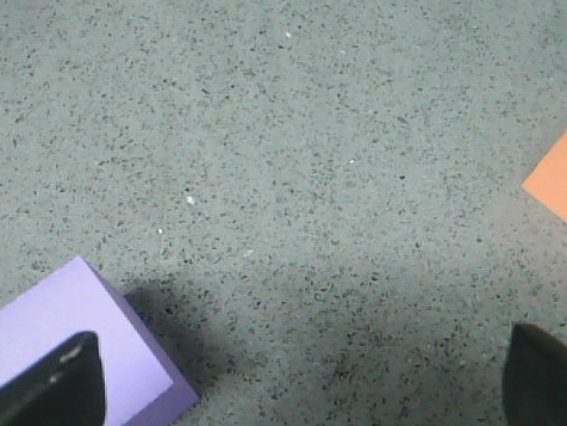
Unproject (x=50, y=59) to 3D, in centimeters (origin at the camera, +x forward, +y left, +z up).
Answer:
(32.2, 12.5, 8.3)

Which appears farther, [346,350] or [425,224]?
[425,224]

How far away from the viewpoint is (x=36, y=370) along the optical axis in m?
0.089

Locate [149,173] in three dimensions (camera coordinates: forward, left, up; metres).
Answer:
(0.297, 0.067, 0.020)

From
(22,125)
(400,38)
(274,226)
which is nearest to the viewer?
(274,226)

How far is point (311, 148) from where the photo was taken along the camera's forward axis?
30.2 cm

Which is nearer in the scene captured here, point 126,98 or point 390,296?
point 390,296

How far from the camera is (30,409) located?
8.2cm

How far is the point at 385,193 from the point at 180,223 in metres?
0.102

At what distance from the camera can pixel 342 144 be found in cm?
30.3

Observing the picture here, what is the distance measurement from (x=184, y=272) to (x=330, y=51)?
0.477 feet

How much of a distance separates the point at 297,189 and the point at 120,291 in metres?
0.097

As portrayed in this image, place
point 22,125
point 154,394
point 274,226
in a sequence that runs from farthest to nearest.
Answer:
1. point 22,125
2. point 274,226
3. point 154,394

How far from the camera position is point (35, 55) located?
0.323 meters

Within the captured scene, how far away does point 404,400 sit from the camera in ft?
0.841

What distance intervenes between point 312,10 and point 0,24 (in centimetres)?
17.2

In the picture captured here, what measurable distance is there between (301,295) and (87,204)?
0.114 meters

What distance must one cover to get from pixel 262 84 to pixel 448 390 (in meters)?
0.180

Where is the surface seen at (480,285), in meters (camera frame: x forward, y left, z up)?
(0.275, -0.093, -0.034)

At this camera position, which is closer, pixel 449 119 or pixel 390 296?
pixel 390 296

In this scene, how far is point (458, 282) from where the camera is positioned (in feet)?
0.904

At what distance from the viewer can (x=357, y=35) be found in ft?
1.077

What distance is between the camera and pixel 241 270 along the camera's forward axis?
27.8 centimetres
